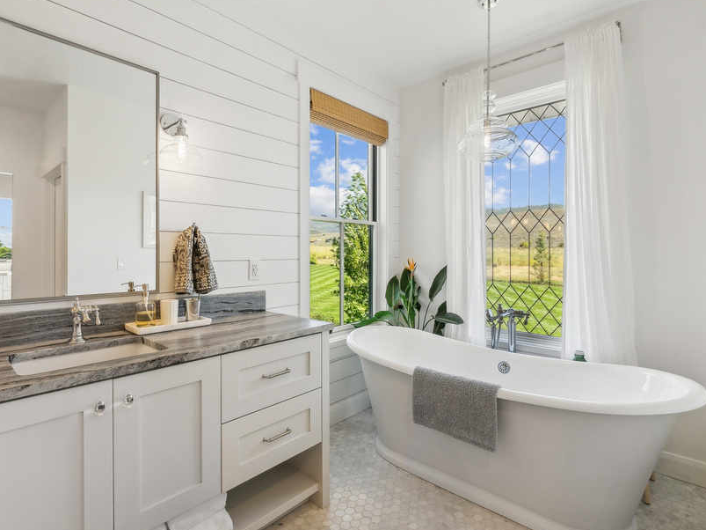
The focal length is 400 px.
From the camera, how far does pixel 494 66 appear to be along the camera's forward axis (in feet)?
9.21

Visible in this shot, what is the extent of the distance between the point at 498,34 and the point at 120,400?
2.90 metres

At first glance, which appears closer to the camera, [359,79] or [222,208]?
[222,208]

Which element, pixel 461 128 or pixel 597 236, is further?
pixel 461 128

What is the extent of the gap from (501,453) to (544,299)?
129cm

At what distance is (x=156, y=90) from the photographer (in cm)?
185

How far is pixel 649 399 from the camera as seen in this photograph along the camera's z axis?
2.00 metres

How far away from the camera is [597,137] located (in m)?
2.33

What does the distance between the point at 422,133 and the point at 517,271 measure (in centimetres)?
133

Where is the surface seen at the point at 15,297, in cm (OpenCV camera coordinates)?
(-128, 12, 148)

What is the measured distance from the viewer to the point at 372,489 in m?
2.10

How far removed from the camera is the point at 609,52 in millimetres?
2303

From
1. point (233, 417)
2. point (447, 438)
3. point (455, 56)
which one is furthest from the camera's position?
point (455, 56)

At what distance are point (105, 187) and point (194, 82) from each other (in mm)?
720

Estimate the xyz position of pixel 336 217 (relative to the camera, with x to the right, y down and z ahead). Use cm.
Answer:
(-13, -36, 303)

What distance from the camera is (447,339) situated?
2694 millimetres

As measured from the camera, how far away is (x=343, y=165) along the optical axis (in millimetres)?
3144

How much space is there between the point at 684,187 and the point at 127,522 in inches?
116

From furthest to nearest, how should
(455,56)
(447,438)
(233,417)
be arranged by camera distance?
(455,56)
(447,438)
(233,417)

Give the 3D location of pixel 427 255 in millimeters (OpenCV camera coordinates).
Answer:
(604, -78, 3241)

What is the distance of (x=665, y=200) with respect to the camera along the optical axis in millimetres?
2228

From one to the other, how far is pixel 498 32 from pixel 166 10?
6.50 feet
